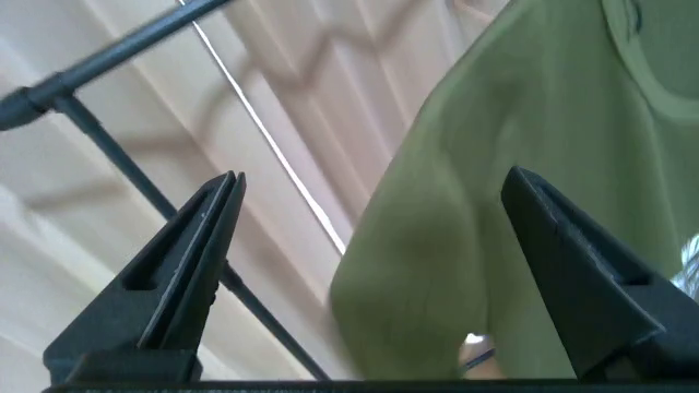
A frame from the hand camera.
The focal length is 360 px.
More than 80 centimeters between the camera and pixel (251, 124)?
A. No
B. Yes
A. No
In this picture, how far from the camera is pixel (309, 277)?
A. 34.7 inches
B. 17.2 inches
A. 34.7 inches
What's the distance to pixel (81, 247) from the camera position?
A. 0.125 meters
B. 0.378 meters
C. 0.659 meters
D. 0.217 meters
C. 0.659 meters
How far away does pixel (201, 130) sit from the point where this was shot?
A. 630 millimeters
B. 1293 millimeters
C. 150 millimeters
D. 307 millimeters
A. 630 millimeters
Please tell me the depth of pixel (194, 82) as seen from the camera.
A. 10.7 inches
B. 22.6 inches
B. 22.6 inches
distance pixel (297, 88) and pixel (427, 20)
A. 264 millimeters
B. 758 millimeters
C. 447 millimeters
A. 264 millimeters
